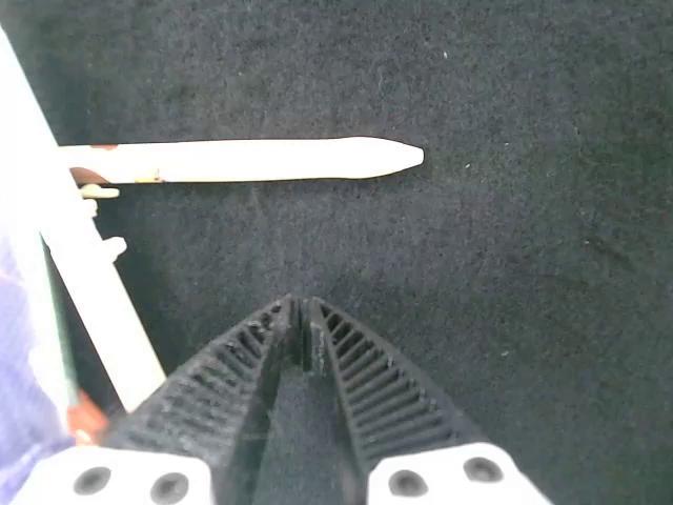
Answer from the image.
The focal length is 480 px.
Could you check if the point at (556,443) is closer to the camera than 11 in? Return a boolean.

true

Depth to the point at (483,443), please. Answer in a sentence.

The range from the camera to the point at (483,443) is 3.3 in.

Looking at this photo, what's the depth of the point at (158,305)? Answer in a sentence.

The point at (158,305) sits 5.9 in from the camera.

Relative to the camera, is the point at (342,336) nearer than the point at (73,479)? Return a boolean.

false

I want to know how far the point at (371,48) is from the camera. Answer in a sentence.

The camera's distance to the point at (371,48) comes out to 5.7 in.

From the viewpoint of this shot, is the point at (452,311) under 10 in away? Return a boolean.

true

